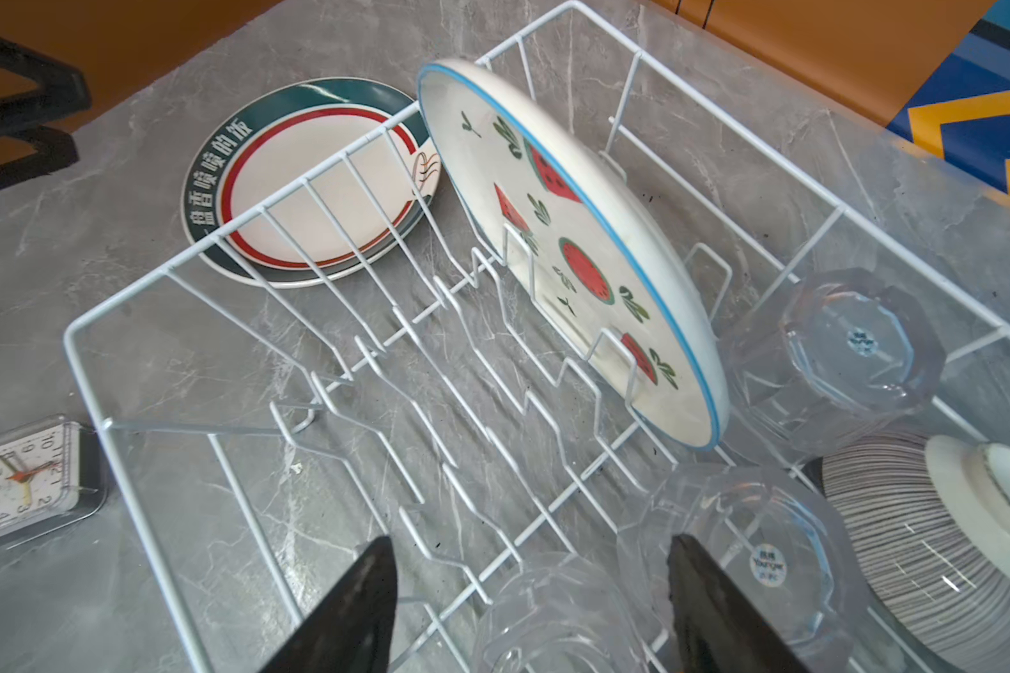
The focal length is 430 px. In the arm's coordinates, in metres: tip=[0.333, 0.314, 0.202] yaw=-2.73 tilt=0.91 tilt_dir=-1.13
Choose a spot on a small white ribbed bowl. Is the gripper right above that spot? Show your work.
Small white ribbed bowl: pixel (971, 535)
Where the gripper would land: (539, 538)
Gap right in the picture: about 0.189 m
Gap up in the picture: about 0.000 m
Picture right, in the arm's axes = (cos(yaw), sin(yaw)) = (cos(-2.73), sin(-2.73)) = (-0.916, -0.400)
Picture up, in the arm's axes = (-sin(yaw), cos(yaw)) = (0.400, -0.916)
Move = gap right * picture right + gap up * picture up = 0.189 * (-0.916, -0.400) + 0.000 * (0.400, -0.916) = (-0.173, -0.076) m
Target = tip + move = (0.333, 0.314) + (-0.173, -0.076) = (0.160, 0.238) m
Distance to move = sqrt((-0.173)^2 + (-0.076)^2) = 0.189 m
Lined up (within 0.02 m)? 0.189 >= 0.02, so no
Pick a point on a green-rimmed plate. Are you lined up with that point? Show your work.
Green-rimmed plate: pixel (298, 125)
Where the gripper would land: (539, 538)
Gap right in the picture: about -0.208 m
Gap up in the picture: about 0.308 m
Picture right, in the arm's axes = (cos(yaw), sin(yaw)) = (cos(-2.73), sin(-2.73)) = (-0.916, -0.400)
Picture up, in the arm's axes = (-sin(yaw), cos(yaw)) = (0.400, -0.916)
Move = gap right * picture right + gap up * picture up = -0.208 * (-0.916, -0.400) + 0.308 * (0.400, -0.916) = (0.314, -0.199) m
Target = tip + move = (0.333, 0.314) + (0.314, -0.199) = (0.647, 0.115) m
Distance to move = sqrt(0.314^2 + (-0.199)^2) = 0.372 m
Lined up (within 0.02 m)? 0.372 >= 0.02, so no
